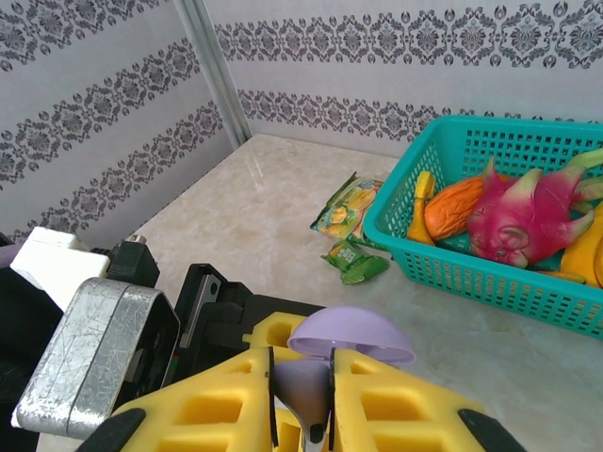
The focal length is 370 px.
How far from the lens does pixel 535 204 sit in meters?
0.38

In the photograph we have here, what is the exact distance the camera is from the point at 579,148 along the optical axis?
45.1 cm

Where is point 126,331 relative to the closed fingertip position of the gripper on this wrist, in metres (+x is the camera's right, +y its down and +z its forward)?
(-0.048, -0.008, 0.007)

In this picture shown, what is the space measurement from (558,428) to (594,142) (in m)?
0.33

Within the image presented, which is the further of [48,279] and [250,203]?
[250,203]

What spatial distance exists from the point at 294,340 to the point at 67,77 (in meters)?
0.66

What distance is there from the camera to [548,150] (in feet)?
1.55

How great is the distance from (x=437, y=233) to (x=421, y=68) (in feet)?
0.82

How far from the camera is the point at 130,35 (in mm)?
646

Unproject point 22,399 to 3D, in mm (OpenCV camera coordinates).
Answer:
(-72, 44, 95)

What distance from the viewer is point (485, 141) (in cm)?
51.4

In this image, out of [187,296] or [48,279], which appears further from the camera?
[187,296]

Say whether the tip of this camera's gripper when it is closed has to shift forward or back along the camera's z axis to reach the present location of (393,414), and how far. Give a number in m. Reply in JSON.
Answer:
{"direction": "back", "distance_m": 0.022}

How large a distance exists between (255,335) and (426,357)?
1.000 feet

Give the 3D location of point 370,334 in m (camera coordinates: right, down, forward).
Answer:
(0.024, 0.037, 0.130)

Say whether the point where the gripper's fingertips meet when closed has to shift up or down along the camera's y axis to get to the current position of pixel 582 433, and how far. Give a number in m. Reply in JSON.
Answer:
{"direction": "down", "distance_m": 0.139}

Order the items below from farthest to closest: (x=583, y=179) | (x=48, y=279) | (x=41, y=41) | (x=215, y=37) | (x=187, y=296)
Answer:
(x=215, y=37) → (x=41, y=41) → (x=583, y=179) → (x=187, y=296) → (x=48, y=279)

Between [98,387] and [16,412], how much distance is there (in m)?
0.02

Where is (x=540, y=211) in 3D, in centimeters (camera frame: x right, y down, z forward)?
(24.5, -1.9, 37.7)

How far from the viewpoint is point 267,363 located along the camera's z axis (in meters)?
0.08

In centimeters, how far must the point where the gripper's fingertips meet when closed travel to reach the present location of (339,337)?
3.8

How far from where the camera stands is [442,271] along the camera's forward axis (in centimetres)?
39.8

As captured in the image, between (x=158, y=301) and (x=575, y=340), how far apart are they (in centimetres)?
42.0

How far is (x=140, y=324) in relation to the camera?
0.10 metres

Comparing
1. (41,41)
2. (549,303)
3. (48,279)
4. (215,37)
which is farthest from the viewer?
(215,37)

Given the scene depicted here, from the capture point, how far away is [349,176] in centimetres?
66.0

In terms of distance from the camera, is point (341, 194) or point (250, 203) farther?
point (250, 203)
